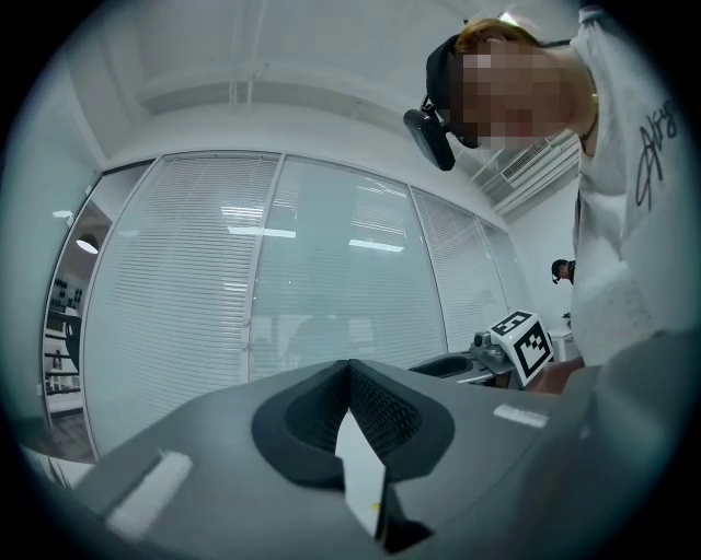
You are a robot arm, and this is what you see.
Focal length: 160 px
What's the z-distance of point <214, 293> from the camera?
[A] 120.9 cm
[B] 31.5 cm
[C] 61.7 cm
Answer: C
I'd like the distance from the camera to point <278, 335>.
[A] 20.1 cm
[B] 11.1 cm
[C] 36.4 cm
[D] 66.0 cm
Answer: D
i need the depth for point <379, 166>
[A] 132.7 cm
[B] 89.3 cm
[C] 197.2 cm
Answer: A
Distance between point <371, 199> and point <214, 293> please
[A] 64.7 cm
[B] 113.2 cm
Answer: B
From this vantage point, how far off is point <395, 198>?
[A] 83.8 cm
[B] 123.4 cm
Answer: B
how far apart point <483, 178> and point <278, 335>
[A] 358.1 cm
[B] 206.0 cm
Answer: A
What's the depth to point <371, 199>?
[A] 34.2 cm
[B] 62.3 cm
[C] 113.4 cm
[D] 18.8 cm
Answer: C
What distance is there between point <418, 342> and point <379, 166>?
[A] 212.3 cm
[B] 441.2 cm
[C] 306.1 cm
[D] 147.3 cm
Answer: D
